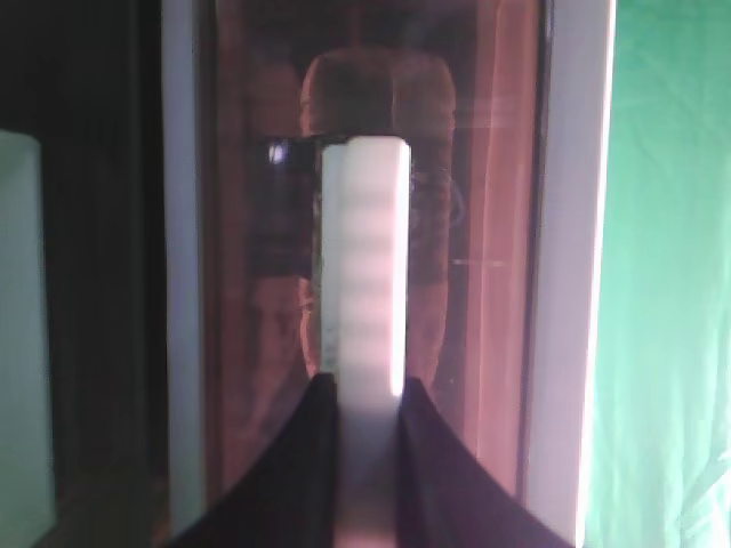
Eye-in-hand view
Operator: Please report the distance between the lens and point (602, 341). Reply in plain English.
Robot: The distance from the camera to point (602, 341) is 13.3 in.
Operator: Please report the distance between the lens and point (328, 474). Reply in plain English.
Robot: The distance from the camera to point (328, 474) is 3.4 in.
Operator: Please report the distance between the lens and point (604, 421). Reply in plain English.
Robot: The distance from the camera to point (604, 421) is 13.5 in.
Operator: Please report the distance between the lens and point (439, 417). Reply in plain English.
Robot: The distance from the camera to point (439, 417) is 3.9 in.
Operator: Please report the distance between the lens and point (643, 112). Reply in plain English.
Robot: The distance from the camera to point (643, 112) is 12.7 in.
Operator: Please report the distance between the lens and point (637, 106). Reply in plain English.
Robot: The distance from the camera to point (637, 106) is 12.7 in.
